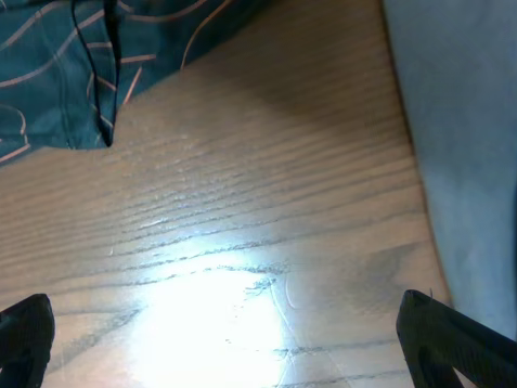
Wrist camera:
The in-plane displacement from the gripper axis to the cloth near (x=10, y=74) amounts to 4.7 in to the left and 2.0 in up.
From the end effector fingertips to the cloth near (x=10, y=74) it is 7.3 in.
